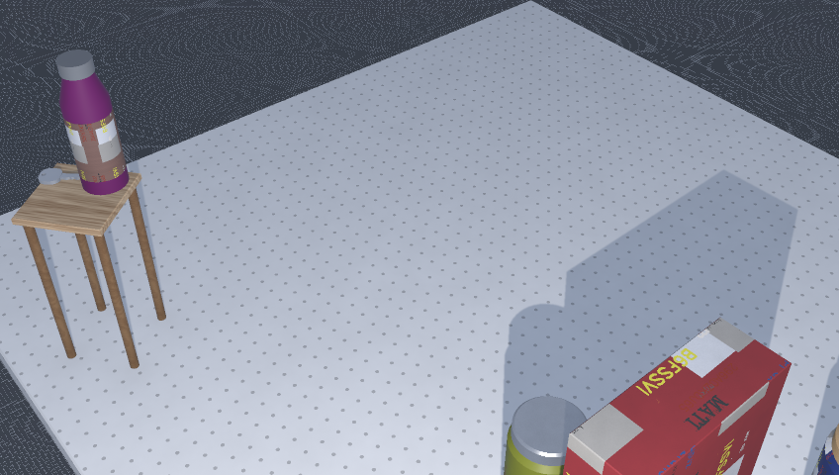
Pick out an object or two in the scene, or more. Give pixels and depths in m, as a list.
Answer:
- jar [540,436]: 0.751 m

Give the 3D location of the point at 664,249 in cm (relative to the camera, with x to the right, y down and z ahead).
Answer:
(28.4, 1.4, 114.0)

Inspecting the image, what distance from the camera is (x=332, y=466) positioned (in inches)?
35.73

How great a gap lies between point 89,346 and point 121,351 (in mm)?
35

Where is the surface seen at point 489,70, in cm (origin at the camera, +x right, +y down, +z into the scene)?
(10.3, -24.6, 144.5)

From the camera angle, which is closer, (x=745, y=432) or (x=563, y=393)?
(x=745, y=432)

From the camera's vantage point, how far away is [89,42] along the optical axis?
10.921 feet

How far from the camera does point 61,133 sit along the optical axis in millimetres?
2914

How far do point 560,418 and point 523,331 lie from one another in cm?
27.8

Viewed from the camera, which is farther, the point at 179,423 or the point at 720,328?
the point at 179,423

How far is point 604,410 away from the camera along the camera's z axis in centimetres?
68.1

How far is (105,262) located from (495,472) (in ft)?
1.339

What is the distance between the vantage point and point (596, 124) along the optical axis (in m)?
1.338

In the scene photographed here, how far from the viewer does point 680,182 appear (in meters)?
1.238

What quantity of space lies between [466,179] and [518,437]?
21.31 inches

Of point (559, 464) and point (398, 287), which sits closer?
point (559, 464)

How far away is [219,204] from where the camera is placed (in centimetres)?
120.4

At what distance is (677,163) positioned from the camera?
1269mm
